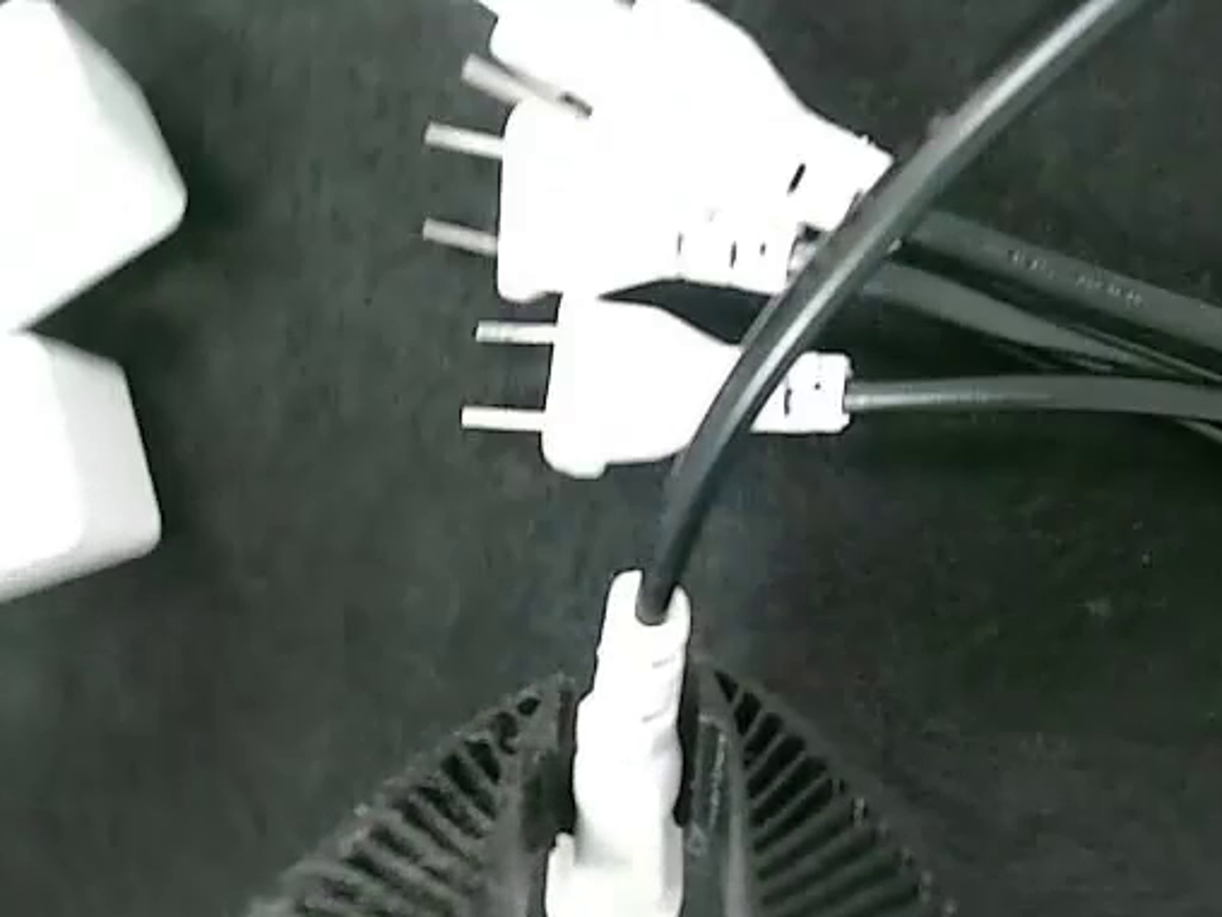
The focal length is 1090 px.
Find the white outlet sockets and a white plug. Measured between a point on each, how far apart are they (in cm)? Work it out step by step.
White outlet sockets: pixel (18, 470), depth ≈ 14.7 cm
White plug: pixel (619, 805), depth ≈ 12.4 cm
Offset across the image ≈ 9.1 cm
Depth offset = 14.7 - 12.4 = 2.3 cm
Distance = √(offset across the image² + depth offset²) = √(9.1² + 2.3²) = 9.4 cm
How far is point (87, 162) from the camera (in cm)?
14.3
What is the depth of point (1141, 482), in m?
0.150
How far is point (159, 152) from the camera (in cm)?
15.0
